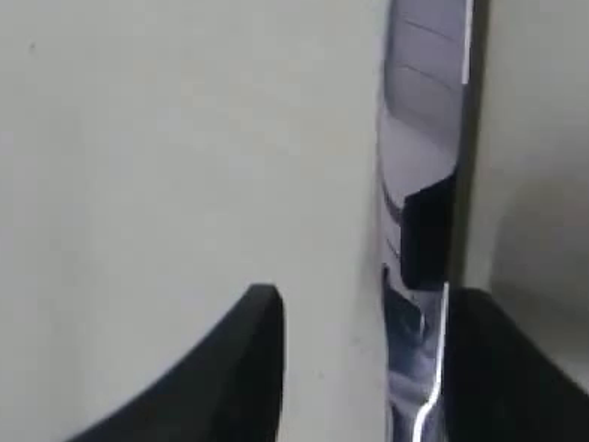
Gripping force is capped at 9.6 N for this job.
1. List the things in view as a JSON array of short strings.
["pale surface", "shiny reflective strip", "left dark gripper finger", "right dark gripper finger"]
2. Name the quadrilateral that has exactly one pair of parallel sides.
A trapezoid (trapezium)
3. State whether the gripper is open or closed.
Open
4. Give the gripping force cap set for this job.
The gripping force is capped at 9.6 N.
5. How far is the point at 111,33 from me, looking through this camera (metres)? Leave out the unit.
0.162
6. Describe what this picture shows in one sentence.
A blurry close-up shows two dark gripper fingers at the bottom edge, in front of a plain pale surface and a narrow, shiny strip with dark reflections.
